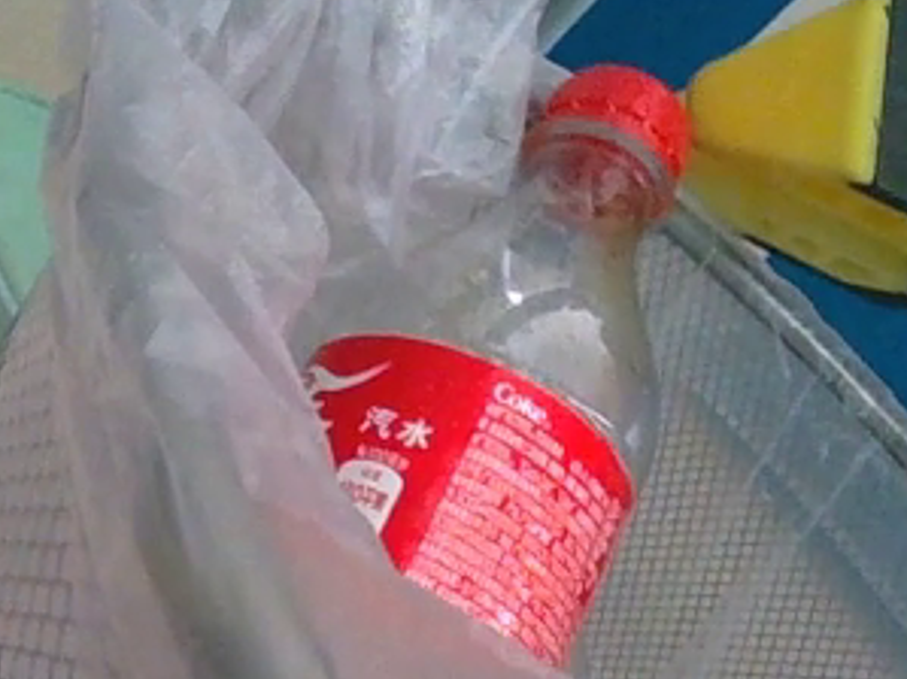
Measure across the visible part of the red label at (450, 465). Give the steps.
Actual size ≈ 5.6 cm
Endpoints: (313, 381), (607, 563)
Apparent size = √((607 - 313)² + (563 - 381)²) = 346 px
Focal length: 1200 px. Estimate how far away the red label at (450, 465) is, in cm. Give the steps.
Depth = focal length · actual size / apparent size = 1200 · 5.6 / 346 = 19.4 cm
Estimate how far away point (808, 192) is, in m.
0.229
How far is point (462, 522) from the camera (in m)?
0.176
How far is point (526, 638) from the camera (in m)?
0.176
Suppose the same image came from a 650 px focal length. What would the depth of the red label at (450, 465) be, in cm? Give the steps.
Depth = focal length · actual size / apparent size = 650 · 5.6 / 346 = 10.5 cm
